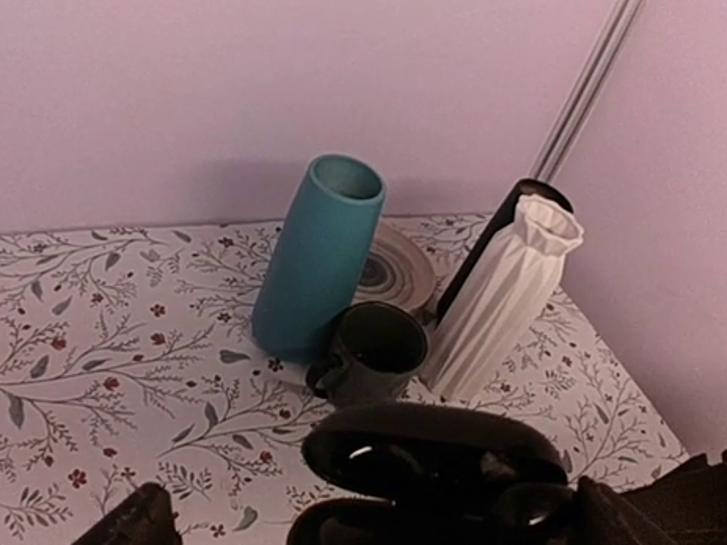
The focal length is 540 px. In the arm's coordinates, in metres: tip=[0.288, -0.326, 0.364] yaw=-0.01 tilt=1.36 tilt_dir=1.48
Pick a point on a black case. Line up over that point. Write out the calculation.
Black case: pixel (424, 512)
Spot straight below the gripper: (370, 520)
Offset right in the picture ≈ 0.011 m
Offset up in the picture ≈ 0.001 m
Picture right, in the arm's axes = (cos(yaw), sin(yaw)) = (cos(-0.01), sin(-0.01)) = (1.000, -0.010)
Picture up, in the arm's axes = (-sin(yaw), cos(yaw)) = (0.010, 1.000)
Move = offset right × picture right + offset up × picture up = 0.011 × (1.000, -0.010) + 0.001 × (0.010, 1.000) = (0.011, 0.001) m
New position = tip + move = (0.288, -0.326) + (0.011, 0.001) = (0.299, -0.325) m
Distance to move = √(0.011² + 0.001²) = 0.011 m
Lined up already (within 0.02 m)? 0.011 < 0.02, so yes
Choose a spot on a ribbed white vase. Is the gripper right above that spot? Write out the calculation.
Ribbed white vase: pixel (511, 291)
Spot straight below the gripper: (370, 520)
Offset right in the picture ≈ 0.197 m
Offset up in the picture ≈ 0.310 m
Picture right, in the arm's axes = (cos(yaw), sin(yaw)) = (cos(-0.01), sin(-0.01)) = (1.000, -0.010)
Picture up, in the arm's axes = (-sin(yaw), cos(yaw)) = (0.010, 1.000)
Move = offset right × picture right + offset up × picture up = 0.197 × (1.000, -0.010) + 0.310 × (0.010, 1.000) = (0.200, 0.308) m
New position = tip + move = (0.288, -0.326) + (0.200, 0.308) = (0.488, -0.018) m
Distance to move = √(0.200² + 0.308²) = 0.367 m
Lined up (within 0.02 m)? 0.367 ≥ 0.02, so no
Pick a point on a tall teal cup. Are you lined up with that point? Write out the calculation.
Tall teal cup: pixel (317, 258)
Spot straight below the gripper: (370, 520)
Offset right in the picture ≈ 0.022 m (as if seen from straight overhead; perspective puts the point's pixel left of the landing spot)
Offset up in the picture ≈ 0.319 m
Picture right, in the arm's axes = (cos(yaw), sin(yaw)) = (cos(-0.01), sin(-0.01)) = (1.000, -0.010)
Picture up, in the arm's axes = (-sin(yaw), cos(yaw)) = (0.010, 1.000)
Move = offset right × picture right + offset up × picture up = 0.022 × (1.000, -0.010) + 0.319 × (0.010, 1.000) = (0.025, 0.319) m
New position = tip + move = (0.288, -0.326) + (0.025, 0.319) = (0.313, -0.007) m
Distance to move = √(0.025² + 0.319²) = 0.320 m
Lined up (within 0.02 m)? 0.320 ≥ 0.02, so no
